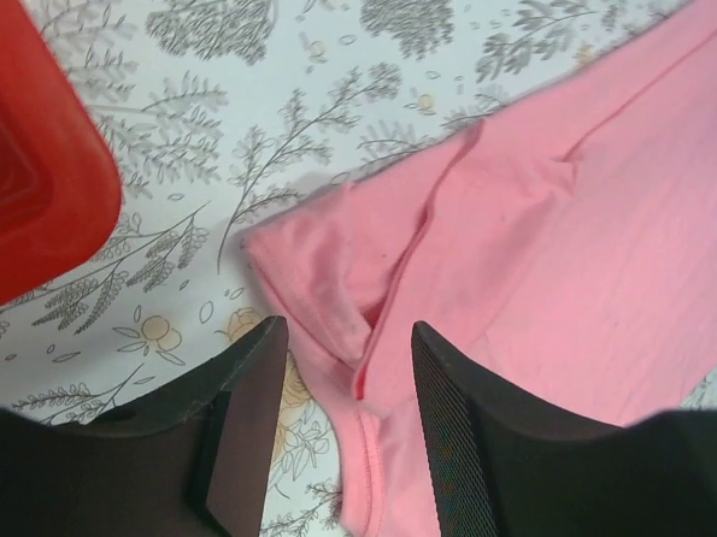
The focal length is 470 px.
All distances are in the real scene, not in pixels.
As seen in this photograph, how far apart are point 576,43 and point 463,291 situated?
17.7 cm

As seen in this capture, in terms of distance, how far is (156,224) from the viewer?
0.19 metres

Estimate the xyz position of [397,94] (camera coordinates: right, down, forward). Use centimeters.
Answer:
(1.9, -8.6, 23.4)

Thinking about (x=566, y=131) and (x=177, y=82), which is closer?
(x=177, y=82)

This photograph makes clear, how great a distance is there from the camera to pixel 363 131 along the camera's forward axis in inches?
8.95

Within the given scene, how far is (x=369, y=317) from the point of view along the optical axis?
225mm

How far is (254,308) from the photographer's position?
0.21m

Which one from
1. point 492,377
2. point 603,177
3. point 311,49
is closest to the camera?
point 492,377

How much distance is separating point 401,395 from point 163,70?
0.578 feet

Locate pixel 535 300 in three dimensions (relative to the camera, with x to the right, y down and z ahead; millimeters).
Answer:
(116, 21, 310)

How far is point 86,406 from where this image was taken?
18.3 centimetres

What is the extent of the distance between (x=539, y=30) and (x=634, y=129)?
4.48 inches

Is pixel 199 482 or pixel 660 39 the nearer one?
pixel 199 482

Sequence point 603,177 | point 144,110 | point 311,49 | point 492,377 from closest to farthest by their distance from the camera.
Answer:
1. point 492,377
2. point 144,110
3. point 311,49
4. point 603,177

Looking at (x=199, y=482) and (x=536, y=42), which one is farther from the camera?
(x=536, y=42)

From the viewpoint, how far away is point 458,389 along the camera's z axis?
8.9 centimetres

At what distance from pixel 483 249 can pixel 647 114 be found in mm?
188

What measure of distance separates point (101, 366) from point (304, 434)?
0.10 meters

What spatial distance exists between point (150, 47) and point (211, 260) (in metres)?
0.09

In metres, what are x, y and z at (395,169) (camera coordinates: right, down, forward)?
(0.018, -0.048, 0.231)

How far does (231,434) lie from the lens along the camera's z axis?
0.09 metres

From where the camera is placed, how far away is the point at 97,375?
18.3cm

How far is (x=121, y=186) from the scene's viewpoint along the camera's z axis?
0.355 ft
